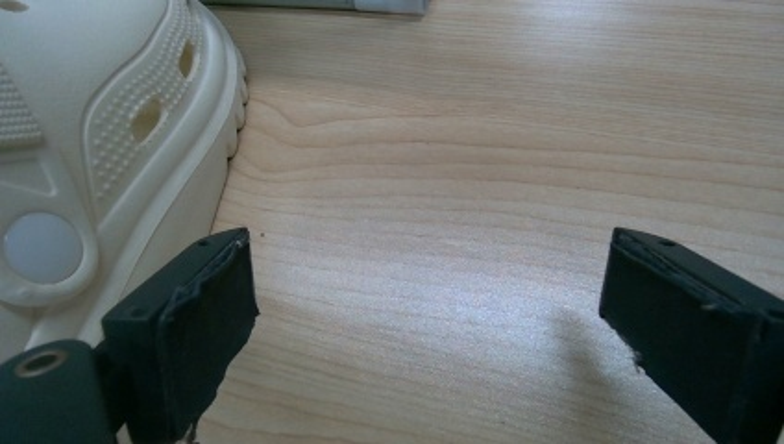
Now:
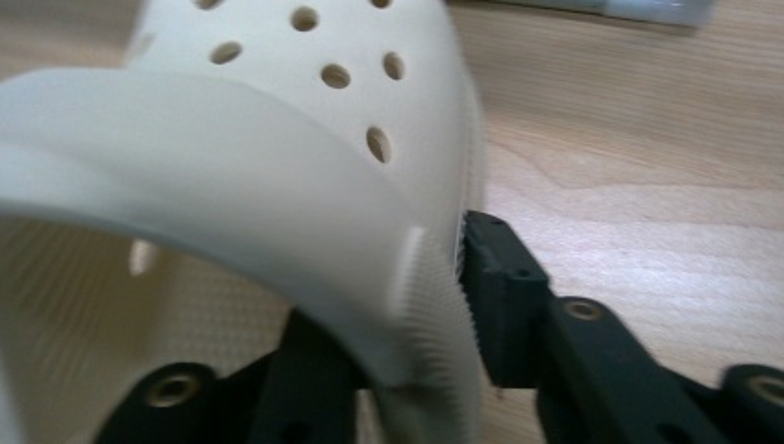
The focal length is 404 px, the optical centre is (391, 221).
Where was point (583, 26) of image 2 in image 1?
[342, 19]
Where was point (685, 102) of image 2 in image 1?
[402, 62]
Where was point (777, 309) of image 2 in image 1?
[437, 200]
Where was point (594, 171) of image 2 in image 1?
[324, 112]
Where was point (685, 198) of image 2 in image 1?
[387, 127]
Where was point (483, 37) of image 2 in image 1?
[268, 31]
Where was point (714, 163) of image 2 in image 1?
[414, 101]
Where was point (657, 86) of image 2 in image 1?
[385, 53]
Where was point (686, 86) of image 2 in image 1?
[406, 52]
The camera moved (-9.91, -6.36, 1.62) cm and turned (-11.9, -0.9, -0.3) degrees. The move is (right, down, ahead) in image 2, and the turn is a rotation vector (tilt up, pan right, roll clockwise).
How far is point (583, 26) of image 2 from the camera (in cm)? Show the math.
Same point in image 1: (342, 19)
Lens distortion: small
With the camera's turn undone = (342, 19) rotated by (11.9, 0.9, 0.3) degrees = (343, -100)
Parallax in x = 343 - 583 = -240 px
Pixels from centre = 343 - 391 = -48 px
Depth = (focal length × move right - pixels from centre × move ahead) / parallax = (404 × (-9.91) - (-48) × 1.62) / (-240) = (-4003.64 - (-77.76)) / (-240) = -3925.88 / (-240) = 16.4 cm
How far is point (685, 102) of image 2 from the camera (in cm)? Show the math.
Same point in image 1: (402, 62)
Lens distortion: small
With the camera's turn undone = (402, 62) rotated by (11.9, 0.9, 0.3) degrees = (411, -45)
Parallax in x = 411 - 685 = -274 px
Pixels from centre = 411 - 391 = 20 px
Depth = (focal length × move right - pixels from centre × move ahead) / parallax = (404 × (-9.91) - 20 × 1.62) / (-274) = (-4003.64 - 32.4) / (-274) = -4036.04 / (-274) = 14.7 cm
